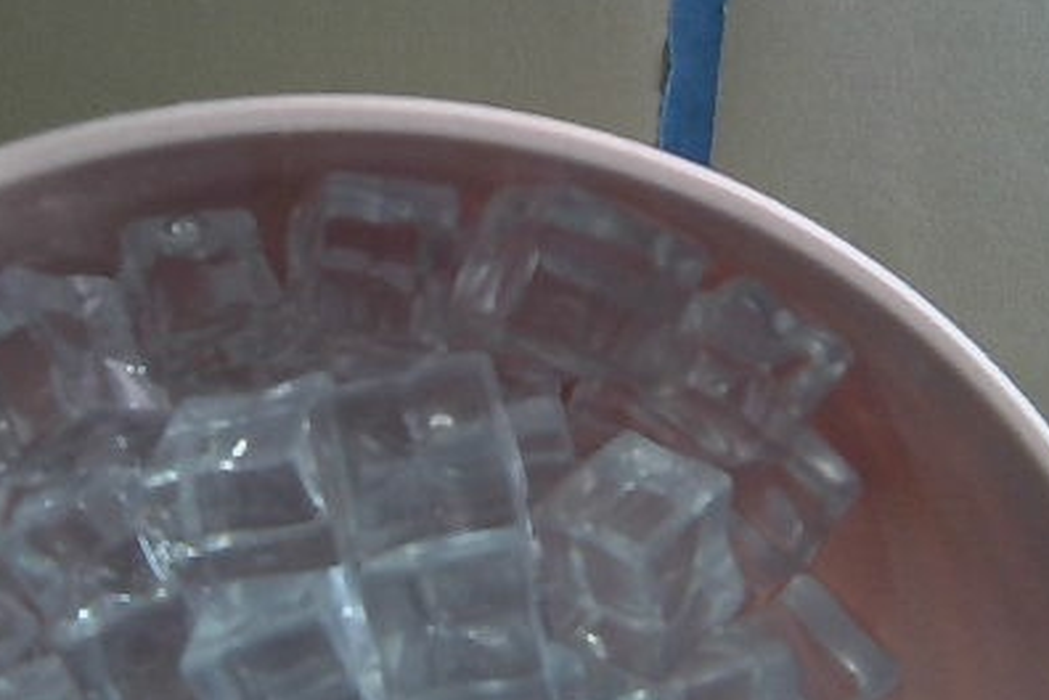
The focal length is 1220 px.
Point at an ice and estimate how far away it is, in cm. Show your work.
Location: (639, 571)
Endpoints: (624, 436), (654, 678)
Size in the image = sqrt((654 - 624)^2 + (678 - 436)^2) = 244 px
Physical size: about 3.5 cm
Distance from the camera = focal length * physical size / size in the image = 1220 * 3.5 / 244 = 17.5 cm
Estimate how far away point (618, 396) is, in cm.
16.6
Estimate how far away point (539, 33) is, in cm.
22.0
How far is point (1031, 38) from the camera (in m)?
0.230
